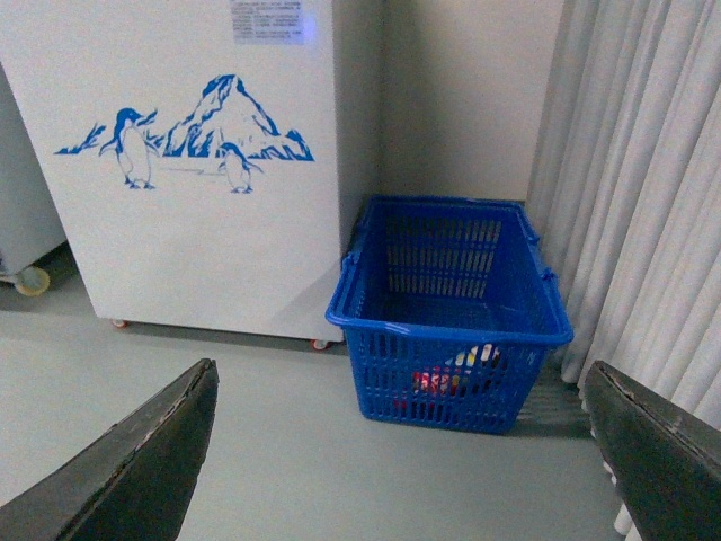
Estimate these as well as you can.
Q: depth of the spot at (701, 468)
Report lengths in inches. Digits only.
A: 3
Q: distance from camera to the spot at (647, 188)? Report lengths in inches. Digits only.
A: 22
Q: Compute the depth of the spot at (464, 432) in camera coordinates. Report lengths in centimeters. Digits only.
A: 76
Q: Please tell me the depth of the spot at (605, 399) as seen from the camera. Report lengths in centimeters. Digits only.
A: 9
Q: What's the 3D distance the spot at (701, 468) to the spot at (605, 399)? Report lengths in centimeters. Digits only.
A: 2
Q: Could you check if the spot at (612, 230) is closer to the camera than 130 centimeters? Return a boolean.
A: true
